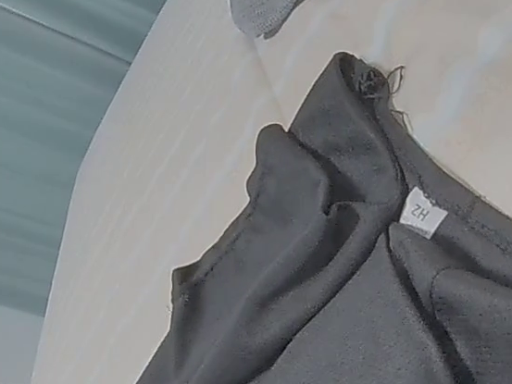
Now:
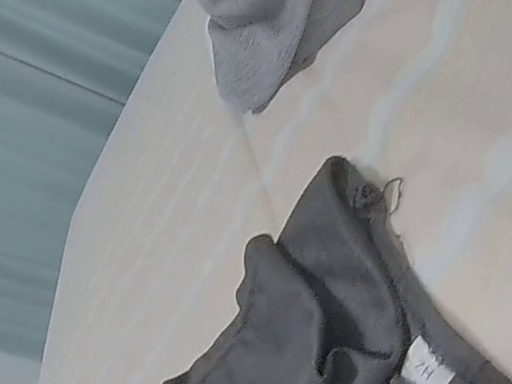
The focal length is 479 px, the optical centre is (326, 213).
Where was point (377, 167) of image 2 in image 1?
[381, 61]
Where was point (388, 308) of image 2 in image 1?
[388, 170]
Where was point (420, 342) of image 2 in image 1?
[417, 191]
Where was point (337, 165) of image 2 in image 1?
[345, 59]
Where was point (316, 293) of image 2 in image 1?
[322, 166]
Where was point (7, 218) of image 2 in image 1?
[14, 174]
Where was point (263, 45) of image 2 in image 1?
out of view
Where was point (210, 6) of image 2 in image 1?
out of view
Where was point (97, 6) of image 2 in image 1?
out of view
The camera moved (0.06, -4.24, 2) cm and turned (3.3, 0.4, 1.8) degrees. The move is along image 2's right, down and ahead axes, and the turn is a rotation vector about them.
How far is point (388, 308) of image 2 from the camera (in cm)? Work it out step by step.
In image 1: (388, 170)
Lens distortion: small
Without the rotation = (388, 170) rotated by (-3.3, -0.4, -1.8) degrees = (383, 196)
Shift in y = 196 - 308 = -112 px
Pixels from centre = 196 - 213 = -17 px
Depth = (focal length · move down - pixels from centre · move ahead) / shift = (479 · (-4.24) - (-17) · 2) / (-112) = (-2030.96 - (-34)) / (-112) = -1996.96 / (-112) = 17.8 cm
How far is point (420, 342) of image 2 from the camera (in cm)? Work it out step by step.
In image 1: (417, 191)
Lens distortion: small
Without the rotation = (417, 191) rotated by (-3.3, -0.4, -1.8) degrees = (413, 216)
Shift in y = 216 - 342 = -126 px
Pixels from centre = 216 - 213 = 3 px
Depth = (focal length · move down - pixels from centre · move ahead) / shift = (479 · (-4.24) - 3 · 2) / (-126) = (-2030.96 - 6) / (-126) = -2036.96 / (-126) = 16.2 cm
